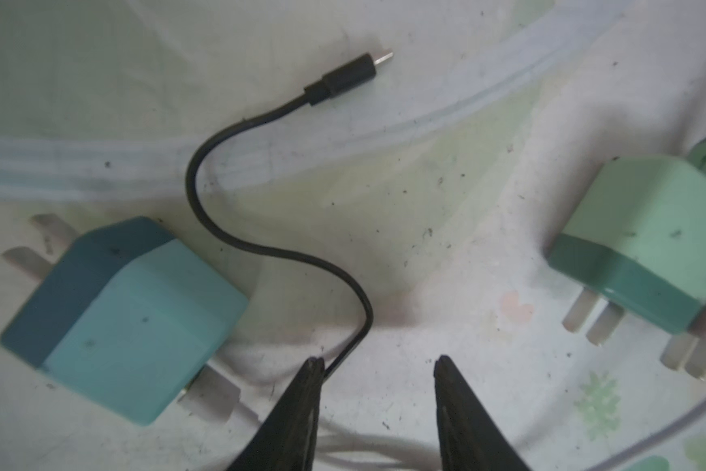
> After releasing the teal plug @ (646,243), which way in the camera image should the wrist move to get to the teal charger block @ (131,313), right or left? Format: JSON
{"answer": "left"}
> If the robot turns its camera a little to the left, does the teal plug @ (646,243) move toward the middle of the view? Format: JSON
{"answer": "no"}
